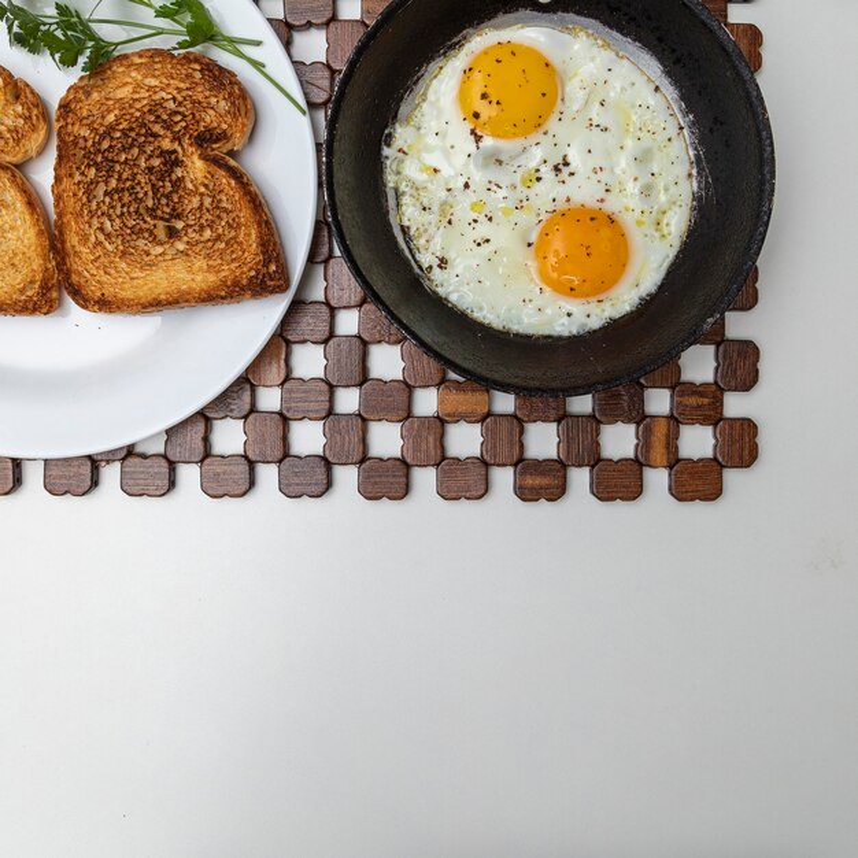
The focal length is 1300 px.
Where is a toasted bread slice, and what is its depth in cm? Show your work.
Position in the image: (161, 189)
Endpoints: (130, 55), (185, 304)
Apparent size = sqrt((185 - 130)^2 + (304 - 55)^2) = 255 px
Real size ≈ 11.4 cm
Distance from the camera = focal length * real size / apparent size = 1300 * 11.4 / 255 = 58.1 cm
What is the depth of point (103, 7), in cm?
57.8
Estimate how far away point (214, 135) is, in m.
0.577
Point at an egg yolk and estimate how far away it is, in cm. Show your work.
Position in the image: (509, 91)
Endpoints: (462, 113), (554, 69)
Apparent size = sqrt((554 - 462)^2 + (113 - 69)^2) = 102 px
Real size ≈ 4.4 cm
Distance from the camera = focal length * real size / apparent size = 1300 * 4.4 / 102 = 56.1 cm
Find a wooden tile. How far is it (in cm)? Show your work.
Position in the image: (540, 480)
Endpoints: (516, 481), (565, 480)
Apparent size = sqrt((565 - 516)^2 + (481 - 480)^2) = 49 px
Real size ≈ 2.3 cm
Distance from the camera = focal length * real size / apparent size = 1300 * 2.3 / 49 = 61.0 cm
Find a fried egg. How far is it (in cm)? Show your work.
Position in the image: (540, 181)
Endpoints: (452, 52), (631, 310)
Apparent size = sqrt((631 - 452)^2 + (310 - 52)^2) = 314 px
Real size ≈ 13.6 cm
Distance from the camera = focal length * real size / apparent size = 1300 * 13.6 / 314 = 56.3 cm
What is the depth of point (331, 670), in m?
0.617
